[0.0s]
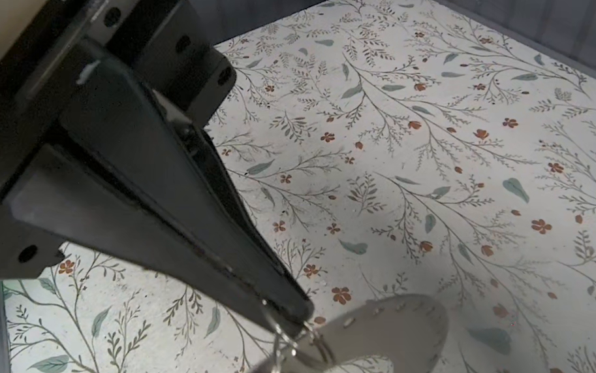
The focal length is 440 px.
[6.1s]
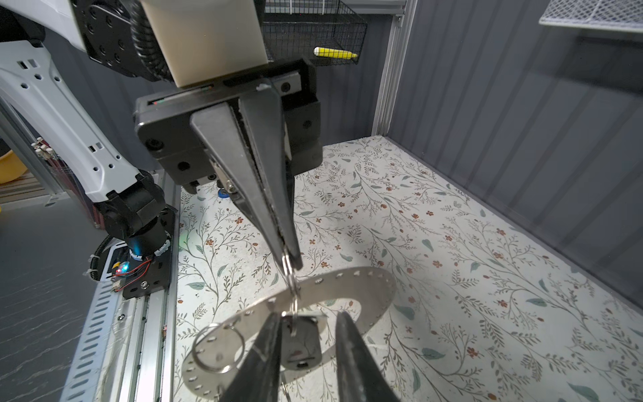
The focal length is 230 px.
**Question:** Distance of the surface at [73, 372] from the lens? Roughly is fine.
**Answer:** 30 centimetres.

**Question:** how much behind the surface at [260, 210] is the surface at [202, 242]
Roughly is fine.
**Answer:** 38 centimetres.

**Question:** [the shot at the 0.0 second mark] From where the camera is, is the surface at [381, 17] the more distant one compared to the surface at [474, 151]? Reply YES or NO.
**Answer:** YES.

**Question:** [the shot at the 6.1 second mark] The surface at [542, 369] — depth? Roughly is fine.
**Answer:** 31 centimetres.

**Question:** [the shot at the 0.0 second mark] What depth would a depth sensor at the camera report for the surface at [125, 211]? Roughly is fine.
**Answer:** 11 centimetres.

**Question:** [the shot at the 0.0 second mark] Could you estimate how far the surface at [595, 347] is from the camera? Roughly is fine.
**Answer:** 36 centimetres.

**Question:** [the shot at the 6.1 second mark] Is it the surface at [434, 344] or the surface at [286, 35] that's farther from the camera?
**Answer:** The surface at [286, 35].

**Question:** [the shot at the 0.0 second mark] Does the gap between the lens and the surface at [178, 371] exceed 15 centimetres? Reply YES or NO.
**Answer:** YES.

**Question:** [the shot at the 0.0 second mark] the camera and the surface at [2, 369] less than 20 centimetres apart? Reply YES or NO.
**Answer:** NO.

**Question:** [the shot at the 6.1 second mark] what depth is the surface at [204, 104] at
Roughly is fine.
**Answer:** 11 centimetres.

